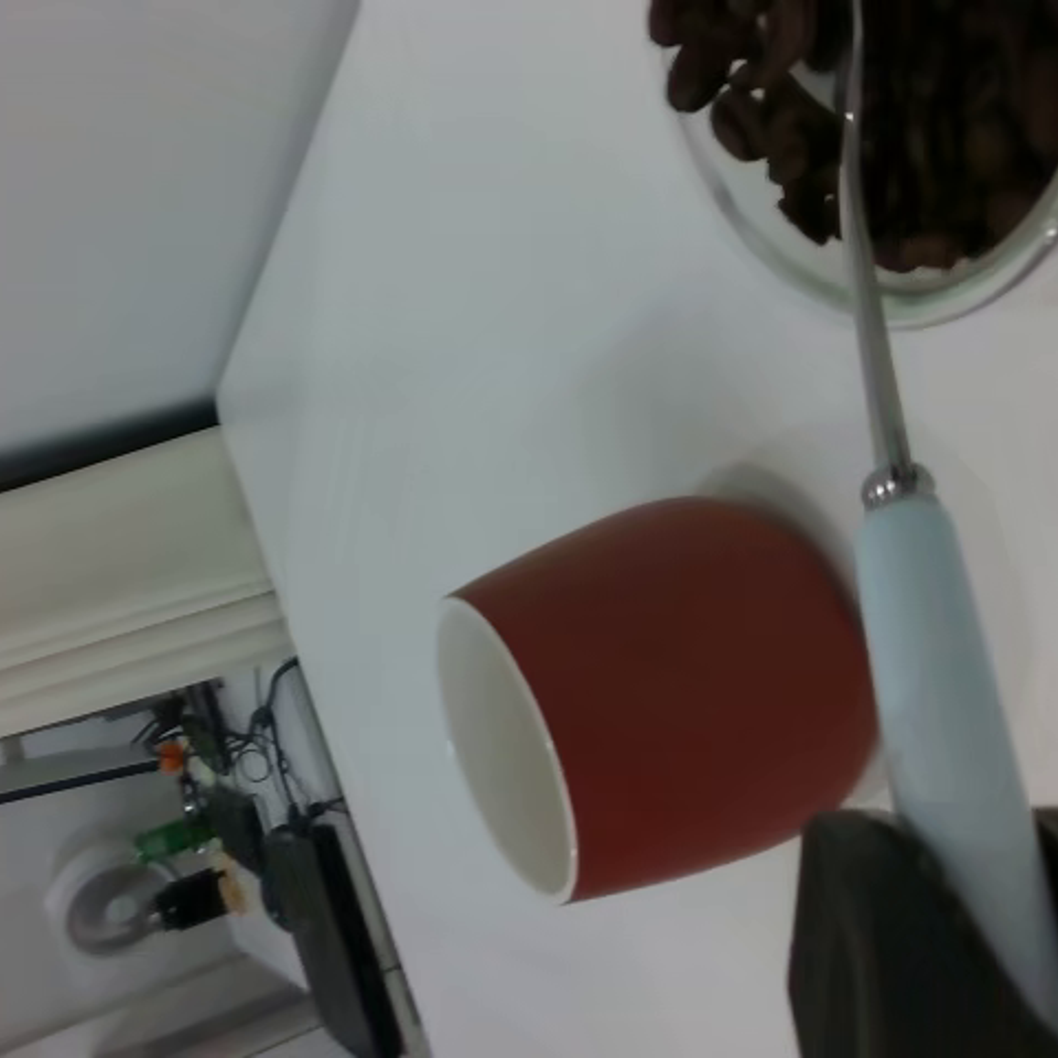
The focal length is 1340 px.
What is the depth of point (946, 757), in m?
0.118
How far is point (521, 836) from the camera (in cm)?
35.1
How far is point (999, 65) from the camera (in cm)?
15.5
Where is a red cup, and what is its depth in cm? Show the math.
Position in the image: (657, 677)
Endpoints: (601, 521), (715, 864)
Size in pixels = sqrt((715 - 601)**2 + (864 - 521)**2) = 361 px
True size ~ 8.7 cm
Depth = focal length * true size / size in pixels = 1340 * 8.7 / 361 = 32.3 cm
